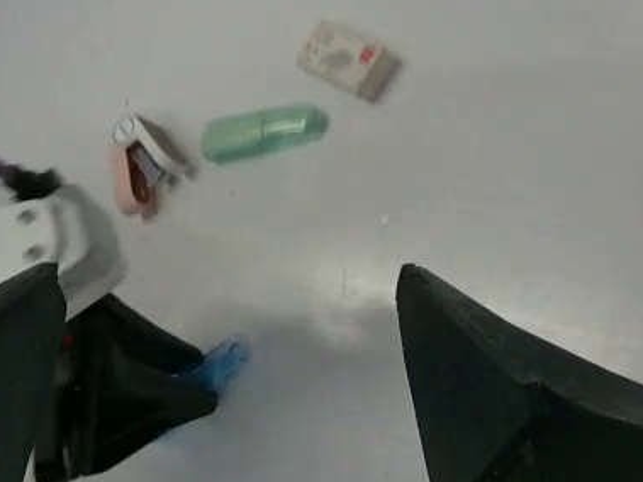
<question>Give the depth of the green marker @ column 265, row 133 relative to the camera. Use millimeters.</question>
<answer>About 403 millimeters</answer>
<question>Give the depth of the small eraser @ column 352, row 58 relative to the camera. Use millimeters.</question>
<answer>About 374 millimeters</answer>
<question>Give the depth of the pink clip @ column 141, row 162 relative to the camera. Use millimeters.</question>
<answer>About 448 millimeters</answer>
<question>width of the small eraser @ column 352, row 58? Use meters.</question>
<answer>About 0.032 meters</answer>
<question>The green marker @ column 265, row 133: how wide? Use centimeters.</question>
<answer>About 2.6 centimeters</answer>
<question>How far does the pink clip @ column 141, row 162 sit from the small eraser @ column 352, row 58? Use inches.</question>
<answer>About 6.3 inches</answer>
